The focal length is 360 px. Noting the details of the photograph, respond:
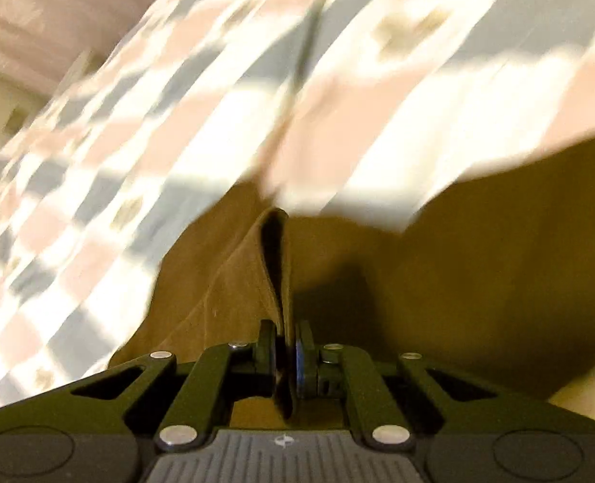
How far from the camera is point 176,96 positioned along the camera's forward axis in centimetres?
49.9

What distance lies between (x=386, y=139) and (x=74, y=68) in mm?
1619

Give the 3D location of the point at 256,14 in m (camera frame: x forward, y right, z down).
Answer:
(0.431, -0.055, -0.319)

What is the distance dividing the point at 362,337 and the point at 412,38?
10.74 inches

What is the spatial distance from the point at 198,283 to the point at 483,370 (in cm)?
25.4

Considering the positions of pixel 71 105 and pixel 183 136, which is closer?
pixel 183 136

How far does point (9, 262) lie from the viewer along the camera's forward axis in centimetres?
69.3

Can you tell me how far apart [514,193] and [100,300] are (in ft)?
1.702

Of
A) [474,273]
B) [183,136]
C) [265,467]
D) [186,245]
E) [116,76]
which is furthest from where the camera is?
[116,76]

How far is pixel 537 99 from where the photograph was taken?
0.202 meters

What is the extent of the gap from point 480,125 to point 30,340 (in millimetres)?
761

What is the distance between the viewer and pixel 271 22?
40.0cm

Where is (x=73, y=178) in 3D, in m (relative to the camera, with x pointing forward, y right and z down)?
(0.645, -0.470, -0.137)

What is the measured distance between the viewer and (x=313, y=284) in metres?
0.252

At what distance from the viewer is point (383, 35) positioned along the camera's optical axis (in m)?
0.308

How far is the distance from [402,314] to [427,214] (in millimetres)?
67

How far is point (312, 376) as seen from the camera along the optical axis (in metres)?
0.097

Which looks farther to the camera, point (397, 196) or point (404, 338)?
point (397, 196)

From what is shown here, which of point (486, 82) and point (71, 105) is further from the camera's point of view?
point (71, 105)

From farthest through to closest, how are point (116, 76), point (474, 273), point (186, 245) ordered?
point (116, 76) > point (186, 245) > point (474, 273)

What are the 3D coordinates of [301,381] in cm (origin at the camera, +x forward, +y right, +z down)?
(9.7, 0.1, 4.0)

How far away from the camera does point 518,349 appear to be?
0.166 metres

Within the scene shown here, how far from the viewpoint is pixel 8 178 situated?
2.718 ft
